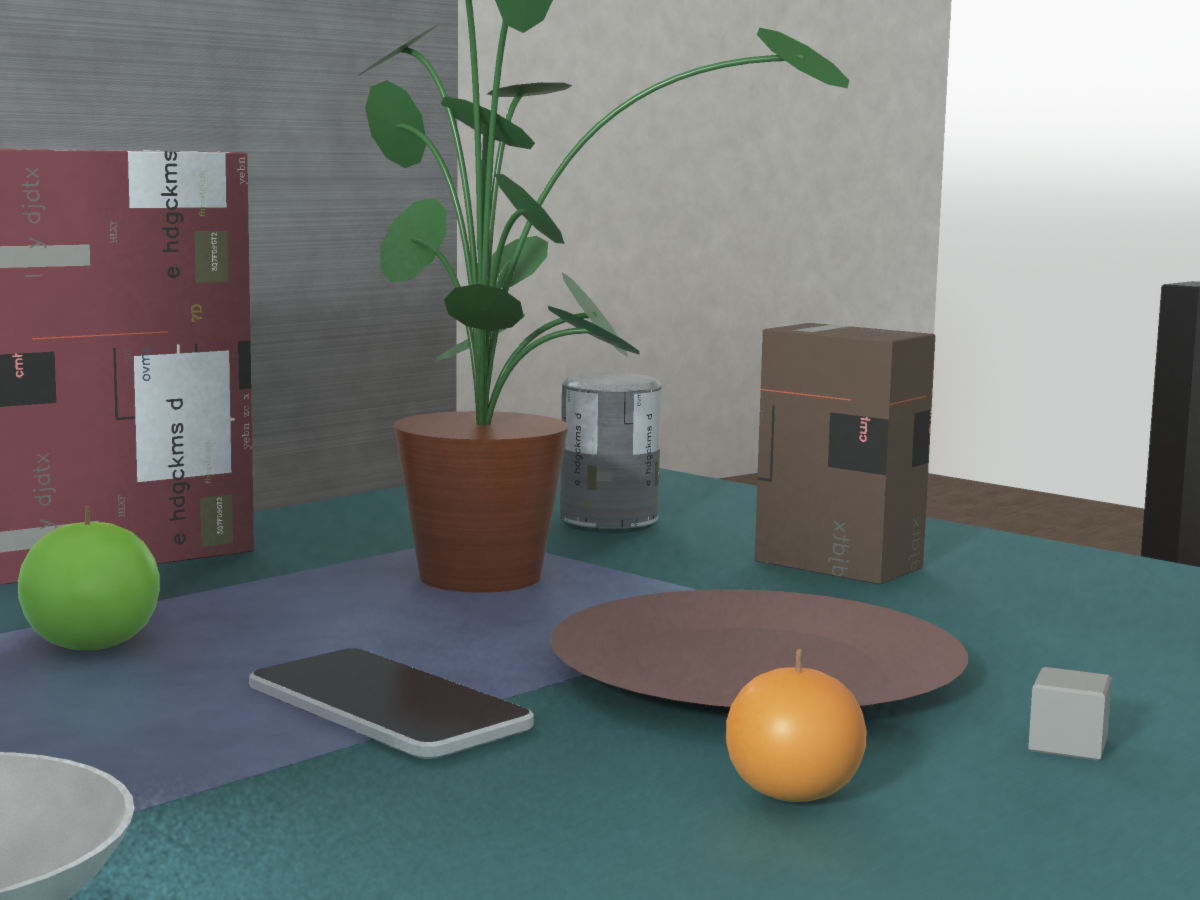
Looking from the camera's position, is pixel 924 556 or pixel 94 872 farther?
pixel 924 556

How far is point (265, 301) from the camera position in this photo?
152.6 centimetres

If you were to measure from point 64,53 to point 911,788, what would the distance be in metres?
0.928

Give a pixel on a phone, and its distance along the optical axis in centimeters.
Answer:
(392, 702), 85.1 centimeters

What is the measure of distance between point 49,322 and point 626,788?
0.529 meters

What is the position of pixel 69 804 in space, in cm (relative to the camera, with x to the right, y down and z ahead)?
(-20.7, 13.8, 67.4)

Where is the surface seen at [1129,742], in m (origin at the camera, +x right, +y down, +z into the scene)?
(0.258, 0.142, 0.839)

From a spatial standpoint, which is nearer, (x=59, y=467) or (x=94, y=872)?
(x=94, y=872)

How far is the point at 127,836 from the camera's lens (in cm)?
70.4

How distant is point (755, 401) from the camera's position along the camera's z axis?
5.838 metres

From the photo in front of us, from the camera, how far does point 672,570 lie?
116.0cm

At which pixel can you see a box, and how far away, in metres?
[844, 450], 1.135 metres

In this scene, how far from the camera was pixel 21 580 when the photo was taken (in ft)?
3.068

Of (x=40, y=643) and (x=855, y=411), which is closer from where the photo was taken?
(x=40, y=643)

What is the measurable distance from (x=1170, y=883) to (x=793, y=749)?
157 mm

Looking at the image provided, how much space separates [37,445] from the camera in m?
1.089

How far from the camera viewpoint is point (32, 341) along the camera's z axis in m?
1.077

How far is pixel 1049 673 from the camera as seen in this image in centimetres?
83.6

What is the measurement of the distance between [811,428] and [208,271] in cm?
41.3
